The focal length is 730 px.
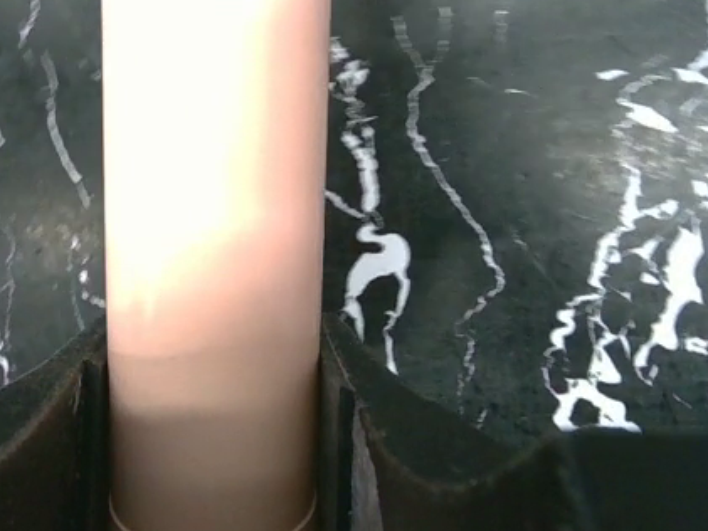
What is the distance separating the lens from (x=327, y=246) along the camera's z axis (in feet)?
0.79

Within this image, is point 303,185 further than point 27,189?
No

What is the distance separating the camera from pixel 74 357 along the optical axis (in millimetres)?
112

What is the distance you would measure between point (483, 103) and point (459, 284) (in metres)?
0.06

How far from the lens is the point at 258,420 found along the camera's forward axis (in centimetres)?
10.4

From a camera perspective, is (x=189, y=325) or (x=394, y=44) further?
(x=394, y=44)

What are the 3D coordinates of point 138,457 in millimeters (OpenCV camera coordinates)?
(-32, 28, 104)

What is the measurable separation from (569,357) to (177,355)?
17.2cm

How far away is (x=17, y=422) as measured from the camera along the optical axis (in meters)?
0.09

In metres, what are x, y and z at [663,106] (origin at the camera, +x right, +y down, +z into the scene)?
(0.084, -0.044, 0.212)

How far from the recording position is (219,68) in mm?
89

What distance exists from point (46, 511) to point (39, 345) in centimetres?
20.5

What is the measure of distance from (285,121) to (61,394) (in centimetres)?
4.8

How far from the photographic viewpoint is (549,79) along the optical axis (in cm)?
21.3

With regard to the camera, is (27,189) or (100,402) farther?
(27,189)

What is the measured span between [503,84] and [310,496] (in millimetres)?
142

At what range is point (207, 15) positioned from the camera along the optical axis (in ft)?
0.28

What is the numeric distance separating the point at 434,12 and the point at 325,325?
116mm

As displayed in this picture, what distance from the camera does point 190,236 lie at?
0.09m

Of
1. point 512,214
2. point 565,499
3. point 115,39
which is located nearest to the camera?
point 565,499

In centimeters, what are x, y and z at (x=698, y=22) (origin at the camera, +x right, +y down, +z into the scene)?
(9.0, -6.4, 20.3)

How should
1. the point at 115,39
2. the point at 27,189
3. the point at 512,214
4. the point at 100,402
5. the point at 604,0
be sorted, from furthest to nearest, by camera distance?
the point at 27,189, the point at 512,214, the point at 604,0, the point at 100,402, the point at 115,39

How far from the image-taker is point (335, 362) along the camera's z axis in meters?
0.12
